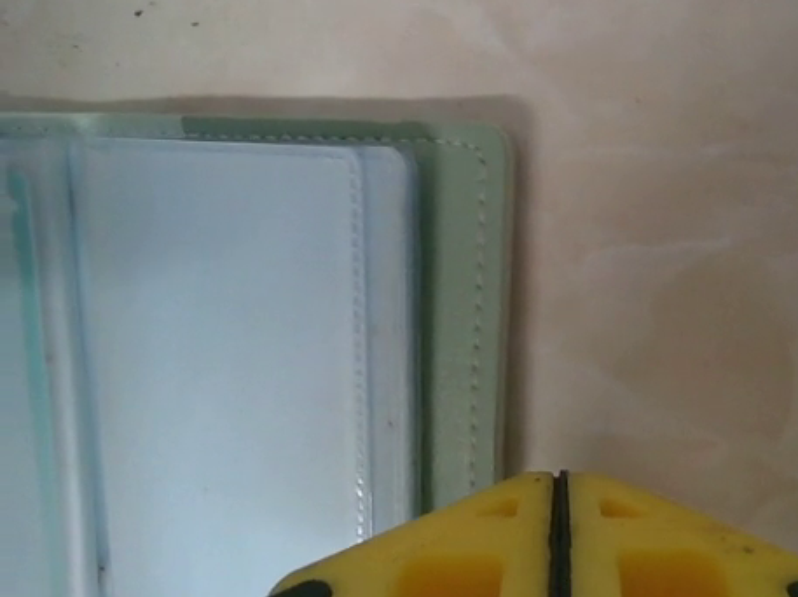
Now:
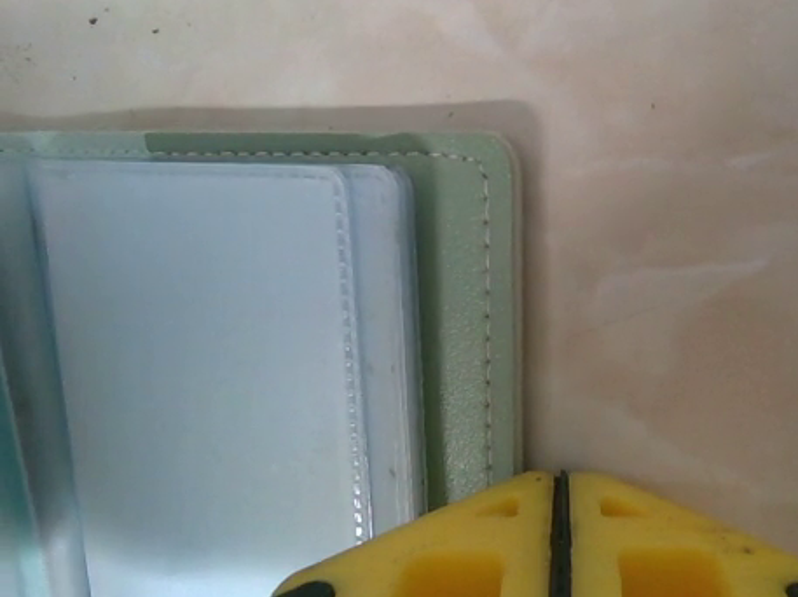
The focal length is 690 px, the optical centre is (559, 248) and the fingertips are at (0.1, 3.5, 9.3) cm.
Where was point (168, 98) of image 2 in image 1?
[204, 86]
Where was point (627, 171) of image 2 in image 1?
[613, 157]
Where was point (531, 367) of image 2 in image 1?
[519, 329]
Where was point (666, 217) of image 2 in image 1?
[645, 198]
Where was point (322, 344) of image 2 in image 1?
[331, 311]
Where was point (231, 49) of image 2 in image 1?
[263, 42]
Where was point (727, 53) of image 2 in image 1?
[702, 55]
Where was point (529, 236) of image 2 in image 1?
[521, 215]
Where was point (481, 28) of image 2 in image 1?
[488, 29]
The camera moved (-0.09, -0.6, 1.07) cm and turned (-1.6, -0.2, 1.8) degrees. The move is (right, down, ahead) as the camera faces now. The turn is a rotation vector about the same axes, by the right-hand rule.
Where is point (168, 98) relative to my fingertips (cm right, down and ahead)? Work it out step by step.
Match in image 1: (204, 86)
Lens distortion: small
Without the rotation = (204, 86) rotated by (1.6, 0.2, -1.8) degrees = (199, 77)
Disparity in x = 199 - 168 = 31 px
Pixels from centre = 199 - 559 = -360 px
Depth = (focal length · move right - pixels from centre · move ahead) / disparity = (690 · (-0.09) - (-360) · 1.07) / 31 = (-62.1 - (-385.2)) / 31 = 323.1 / 31 = 10.4 cm
Right of the camera = (x - centre x) · depth / focal length = (168 - 559) · 10.4 / 690 = -5.9 cm
Down from the camera = (y - centre y) · depth / focal length = (98 - 248) · 10.4 / 690 = -2.3 cm
From the fingertips = (right, down, depth) - fingertips = (-5.9, -2.3, 10.4) - (0.1, 3.5, 9.3) = (-6.0, -5.8, 1.1) cm
If I closed now, would that point be between the fingertips? no
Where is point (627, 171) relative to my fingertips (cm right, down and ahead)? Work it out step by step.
Match in image 1: (613, 157)
Lens distortion: small
Without the rotation = (613, 157) rotated by (1.6, 0.2, -1.8) degrees = (612, 136)
Disparity in y = 136 - 171 = -35 px
Pixels from centre = 136 - 248 = -112 px
Depth = (focal length · move down - pixels from centre · move ahead) / disparity = (690 · (-0.6) - (-112) · 1.07) / (-35) = (-414 - (-119.84)) / (-35) = -294.16 / (-35) = 8.4 cm
Right of the camera = (x - centre x) · depth / focal length = (627 - 559) · 8.4 / 690 = 0.8 cm
Down from the camera = (y - centre y) · depth / focal length = (171 - 248) · 8.4 / 690 = -0.9 cm
From the fingertips = (right, down, depth) - fingertips = (0.8, -0.9, 8.4) - (0.1, 3.5, 9.3) = (0.7, -4.4, -0.9) cm
If I closed now, would that point be between the fingertips? no
